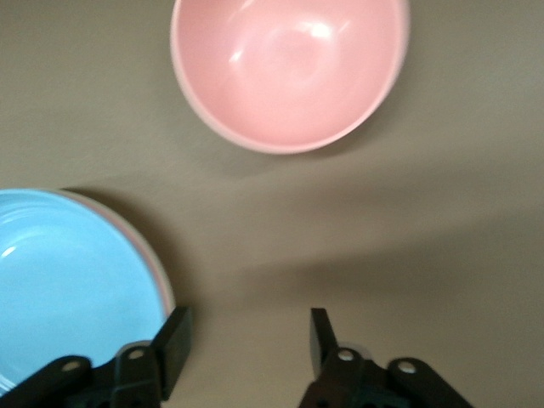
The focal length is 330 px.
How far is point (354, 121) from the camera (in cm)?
19.6
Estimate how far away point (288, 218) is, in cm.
25.9
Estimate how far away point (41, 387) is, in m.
0.10
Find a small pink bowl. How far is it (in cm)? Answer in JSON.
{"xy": [289, 68], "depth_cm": 23.8}
